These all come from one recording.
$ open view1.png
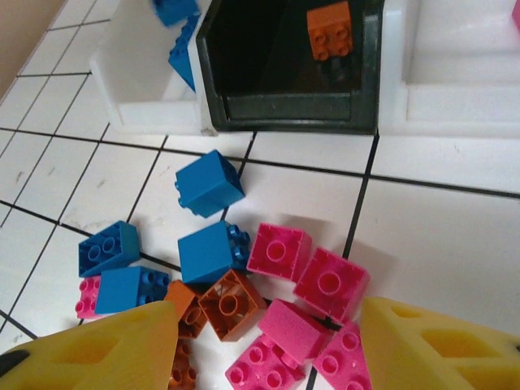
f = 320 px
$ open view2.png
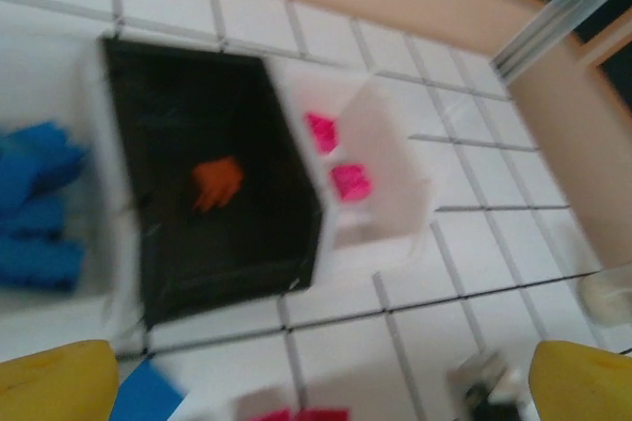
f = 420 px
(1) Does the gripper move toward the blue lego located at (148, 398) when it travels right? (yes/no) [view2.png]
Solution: no
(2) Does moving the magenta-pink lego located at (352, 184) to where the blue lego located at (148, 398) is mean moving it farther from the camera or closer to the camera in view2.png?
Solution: closer
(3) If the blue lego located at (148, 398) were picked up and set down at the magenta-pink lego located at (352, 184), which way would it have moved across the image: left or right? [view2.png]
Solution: right
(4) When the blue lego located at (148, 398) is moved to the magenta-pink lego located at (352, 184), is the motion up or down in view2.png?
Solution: up
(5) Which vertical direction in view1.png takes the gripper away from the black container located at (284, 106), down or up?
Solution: down
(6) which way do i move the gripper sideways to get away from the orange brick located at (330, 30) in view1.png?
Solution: left
